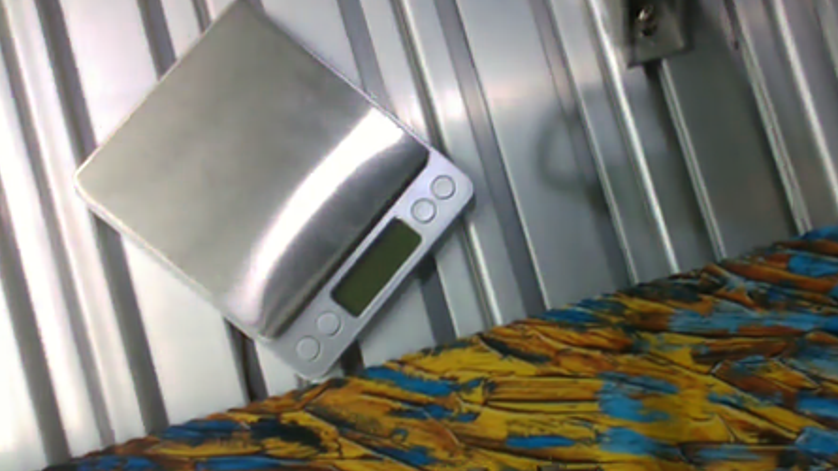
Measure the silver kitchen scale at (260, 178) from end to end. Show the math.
True size ≈ 12.1 cm
Edges: (153, 91), (396, 285)
Apparent size = √((396 - 153)² + (285 - 91)²) = 311 px
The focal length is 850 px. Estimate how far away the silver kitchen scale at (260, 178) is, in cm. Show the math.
Distance = focal length × true size / apparent size = 850 × 12.1 / 311 = 33.1 cm
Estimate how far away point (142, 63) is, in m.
0.351
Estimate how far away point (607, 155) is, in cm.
36.5
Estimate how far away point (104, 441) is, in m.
0.337
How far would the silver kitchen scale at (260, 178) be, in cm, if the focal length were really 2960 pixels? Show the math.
Distance = focal length × true size / apparent size = 2960 × 12.1 / 311 = 115.2 cm
